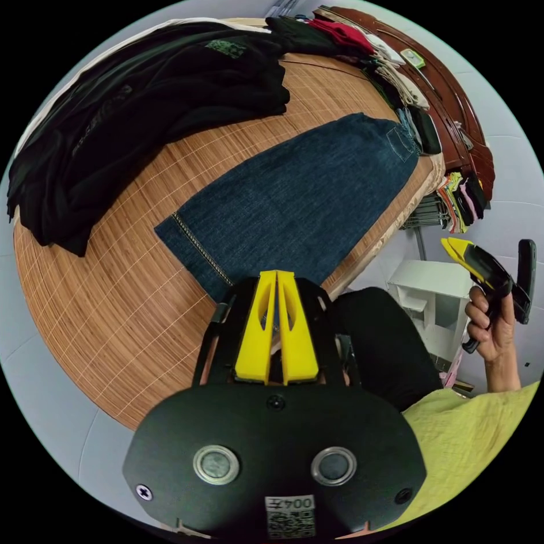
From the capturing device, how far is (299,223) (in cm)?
37.6

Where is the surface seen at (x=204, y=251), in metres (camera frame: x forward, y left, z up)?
(0.308, 0.134, 0.042)

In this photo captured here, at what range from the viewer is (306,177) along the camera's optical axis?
1.222 ft

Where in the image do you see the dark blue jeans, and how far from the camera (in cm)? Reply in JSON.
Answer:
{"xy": [296, 197], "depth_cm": 36.9}

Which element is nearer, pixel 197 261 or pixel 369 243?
pixel 197 261

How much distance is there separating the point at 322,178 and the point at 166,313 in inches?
19.82

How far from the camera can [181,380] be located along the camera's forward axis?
309 millimetres

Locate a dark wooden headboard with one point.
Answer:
[458, 116]

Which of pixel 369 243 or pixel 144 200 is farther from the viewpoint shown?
pixel 369 243

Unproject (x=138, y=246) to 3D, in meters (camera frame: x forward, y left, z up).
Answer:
(0.276, 0.284, 0.057)

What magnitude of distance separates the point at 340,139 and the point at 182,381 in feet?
2.715

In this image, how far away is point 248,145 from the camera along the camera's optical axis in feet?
1.089

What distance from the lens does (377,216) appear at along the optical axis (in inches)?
17.51

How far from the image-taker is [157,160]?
0.879ft

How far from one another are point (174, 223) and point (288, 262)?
0.836 ft

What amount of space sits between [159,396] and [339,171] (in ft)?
2.638

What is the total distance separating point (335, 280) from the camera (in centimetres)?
41.4

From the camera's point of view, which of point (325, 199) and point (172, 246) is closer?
point (172, 246)

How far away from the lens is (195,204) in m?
0.285
